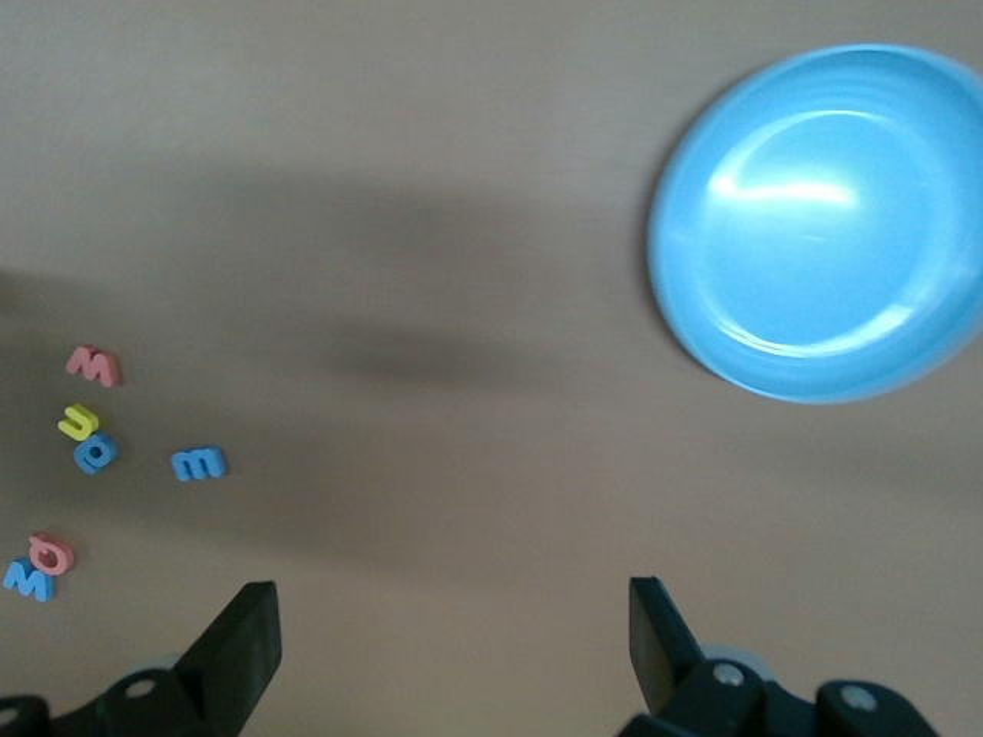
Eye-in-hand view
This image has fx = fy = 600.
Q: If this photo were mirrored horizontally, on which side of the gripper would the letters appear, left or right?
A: Right.
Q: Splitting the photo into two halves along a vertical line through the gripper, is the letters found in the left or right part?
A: Left.
